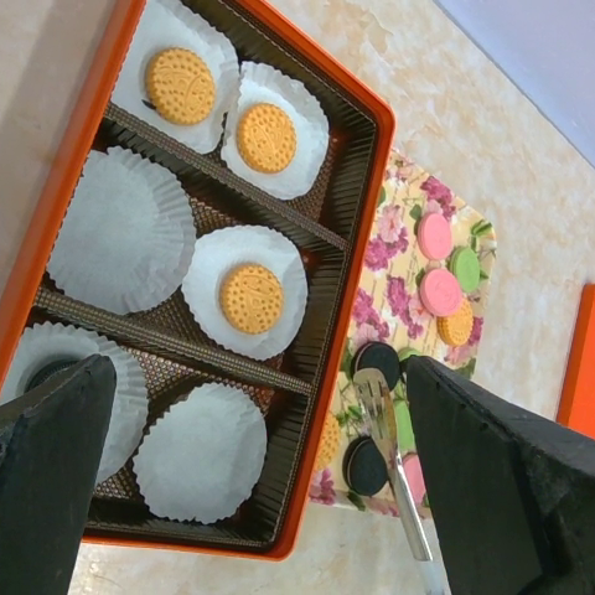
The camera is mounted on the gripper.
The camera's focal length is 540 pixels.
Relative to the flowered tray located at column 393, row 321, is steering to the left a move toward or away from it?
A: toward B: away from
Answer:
B
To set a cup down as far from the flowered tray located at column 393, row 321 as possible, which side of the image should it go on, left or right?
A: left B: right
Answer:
A
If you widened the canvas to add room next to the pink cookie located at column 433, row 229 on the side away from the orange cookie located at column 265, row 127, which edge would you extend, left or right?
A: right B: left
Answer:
A
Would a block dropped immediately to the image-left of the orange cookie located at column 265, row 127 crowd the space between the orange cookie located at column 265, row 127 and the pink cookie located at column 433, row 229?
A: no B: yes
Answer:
A
